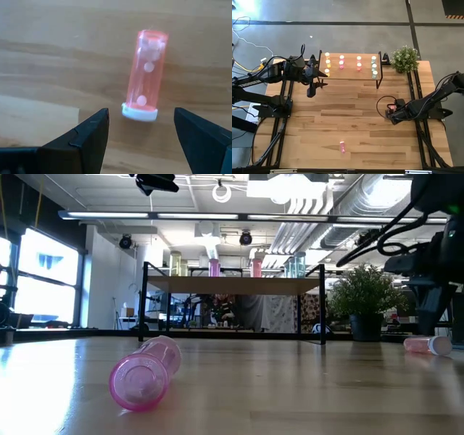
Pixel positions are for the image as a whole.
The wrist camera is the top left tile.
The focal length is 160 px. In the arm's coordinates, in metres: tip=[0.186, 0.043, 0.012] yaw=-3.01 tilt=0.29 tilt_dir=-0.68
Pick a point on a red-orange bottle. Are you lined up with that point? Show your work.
Red-orange bottle: pixel (144, 75)
Where the gripper would land: (146, 108)
Offset right in the image ~ -0.003 m
Offset up in the image ~ 0.025 m
Image right, in the arm's axes = (cos(yaw), sin(yaw)) = (cos(-3.01), sin(-3.01)) = (-0.991, -0.131)
Image up, in the arm's axes = (-sin(yaw), cos(yaw)) = (0.131, -0.991)
Move = offset right * image right + offset up * image up = -0.003 * (-0.991, -0.131) + 0.025 * (0.131, -0.991) = (0.006, -0.024) m
Target = tip + move = (0.186, 0.043) + (0.006, -0.024) = (0.192, 0.019) m
Distance to move = sqrt(0.006**2 + (-0.024)**2) = 0.025 m
Lined up (within 0.02 m)? 0.025 >= 0.02, so no
